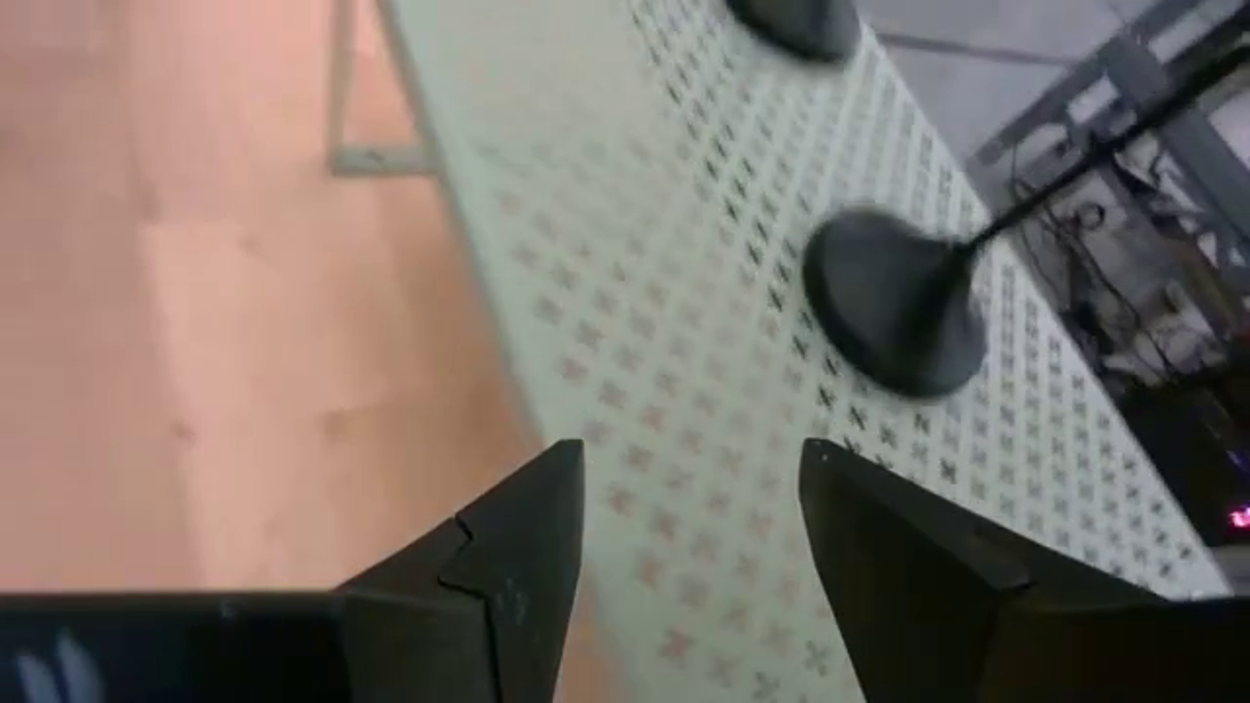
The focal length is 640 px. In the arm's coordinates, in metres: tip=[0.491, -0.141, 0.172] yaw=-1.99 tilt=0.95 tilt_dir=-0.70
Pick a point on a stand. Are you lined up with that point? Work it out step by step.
Stand: at (895, 313)
Where the gripper would land, going straight down: (629, 511)
Gap right in the picture ~ 0.077 m
Gap up in the picture ~ 0.063 m
Picture right, in the arm's axes = (cos(yaw), sin(yaw)) = (cos(-1.99), sin(-1.99)) = (-0.407, -0.913)
Picture up, in the arm's axes = (-sin(yaw), cos(yaw)) = (0.913, -0.407)
Move = gap right * picture right + gap up * picture up = 0.077 * (-0.407, -0.913) + 0.063 * (0.913, -0.407) = (0.026, -0.096) m
Target = tip + move = (0.491, -0.141) + (0.026, -0.096) = (0.517, -0.237) m
Length of the move = sqrt(0.026**2 + (-0.096)**2) = 0.099 m
Lined up (within 0.02 m)? 0.099 >= 0.02, so no
